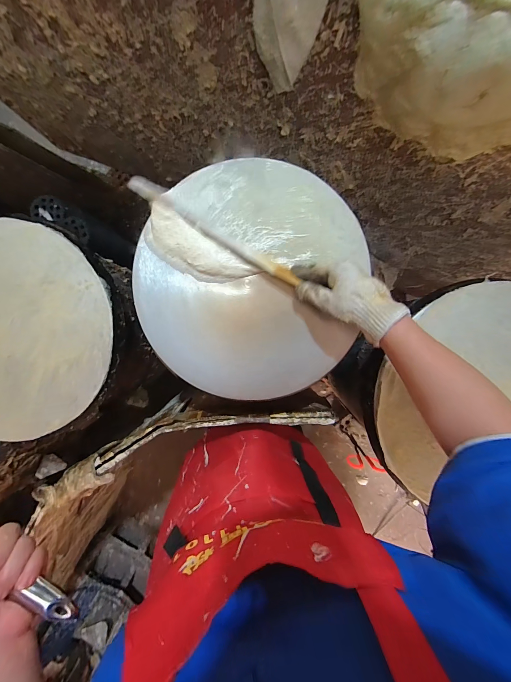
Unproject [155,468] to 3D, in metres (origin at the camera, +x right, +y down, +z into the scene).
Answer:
(-0.521, 0.662, 1.465)

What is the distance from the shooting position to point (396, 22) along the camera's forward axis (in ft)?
1.070

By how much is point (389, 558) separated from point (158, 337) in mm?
414

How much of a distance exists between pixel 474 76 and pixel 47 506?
100.1cm

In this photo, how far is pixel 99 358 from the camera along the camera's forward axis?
0.494 m

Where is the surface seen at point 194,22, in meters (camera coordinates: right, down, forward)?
(-0.096, -0.501, 0.444)

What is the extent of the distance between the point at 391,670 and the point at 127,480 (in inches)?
59.22

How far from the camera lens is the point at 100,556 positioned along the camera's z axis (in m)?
1.215

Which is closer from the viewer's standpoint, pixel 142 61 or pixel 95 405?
pixel 95 405

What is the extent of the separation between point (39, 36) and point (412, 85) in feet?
2.590

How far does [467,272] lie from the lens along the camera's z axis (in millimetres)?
837

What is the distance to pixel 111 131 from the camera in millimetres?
900

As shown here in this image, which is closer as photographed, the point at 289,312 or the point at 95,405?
the point at 289,312

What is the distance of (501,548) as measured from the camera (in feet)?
0.703

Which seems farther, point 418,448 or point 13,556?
point 418,448

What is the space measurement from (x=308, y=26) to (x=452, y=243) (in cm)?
59.7

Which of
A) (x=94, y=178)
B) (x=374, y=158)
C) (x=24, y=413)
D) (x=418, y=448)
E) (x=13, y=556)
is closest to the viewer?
(x=13, y=556)

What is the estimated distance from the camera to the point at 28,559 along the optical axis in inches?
10.49

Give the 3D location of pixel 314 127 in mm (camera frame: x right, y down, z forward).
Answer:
(114, -416, 549)

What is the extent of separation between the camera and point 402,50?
343mm

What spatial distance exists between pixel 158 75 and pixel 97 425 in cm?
106.5

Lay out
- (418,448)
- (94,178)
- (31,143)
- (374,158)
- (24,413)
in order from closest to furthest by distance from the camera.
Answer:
(418,448) → (24,413) → (374,158) → (31,143) → (94,178)

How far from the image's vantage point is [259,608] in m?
0.229
